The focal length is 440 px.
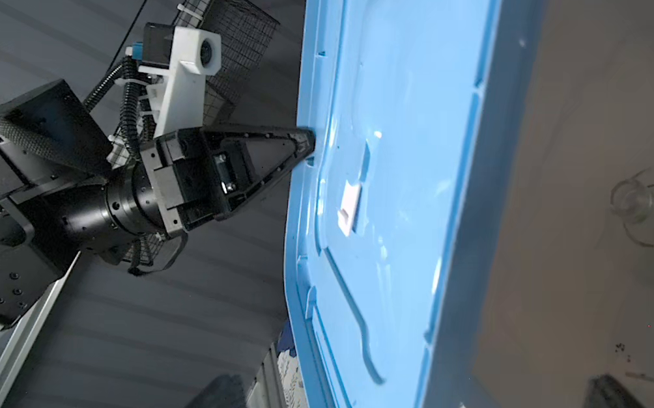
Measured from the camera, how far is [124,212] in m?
0.37

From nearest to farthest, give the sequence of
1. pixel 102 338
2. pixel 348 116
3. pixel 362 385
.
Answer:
1. pixel 362 385
2. pixel 348 116
3. pixel 102 338

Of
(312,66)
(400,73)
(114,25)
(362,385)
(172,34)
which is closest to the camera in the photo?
(400,73)

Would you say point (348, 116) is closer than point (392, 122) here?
No

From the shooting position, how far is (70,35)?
695 mm

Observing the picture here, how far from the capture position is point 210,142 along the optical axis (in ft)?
1.14

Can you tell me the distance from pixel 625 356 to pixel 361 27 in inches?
10.93

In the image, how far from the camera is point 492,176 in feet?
0.33

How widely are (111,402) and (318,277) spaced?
712mm

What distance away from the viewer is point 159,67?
1.145 ft

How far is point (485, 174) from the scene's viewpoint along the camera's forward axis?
10.0cm

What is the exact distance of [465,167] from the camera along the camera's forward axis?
0.333ft

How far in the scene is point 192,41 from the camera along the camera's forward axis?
1.110 ft

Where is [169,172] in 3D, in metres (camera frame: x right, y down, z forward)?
(-0.103, -0.022, 0.326)

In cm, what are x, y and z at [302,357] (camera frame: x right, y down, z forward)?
(-1.1, 8.7, 29.1)

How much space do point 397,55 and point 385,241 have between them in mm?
71

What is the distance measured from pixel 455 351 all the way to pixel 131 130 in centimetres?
31.2

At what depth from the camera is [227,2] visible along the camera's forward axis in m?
0.69

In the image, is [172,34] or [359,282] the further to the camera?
[172,34]

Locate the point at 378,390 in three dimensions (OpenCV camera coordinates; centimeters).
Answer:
(2.2, 6.7, 18.0)

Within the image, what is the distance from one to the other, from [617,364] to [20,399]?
0.87 m

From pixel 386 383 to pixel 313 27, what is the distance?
0.757ft

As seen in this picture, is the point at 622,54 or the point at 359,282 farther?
the point at 622,54
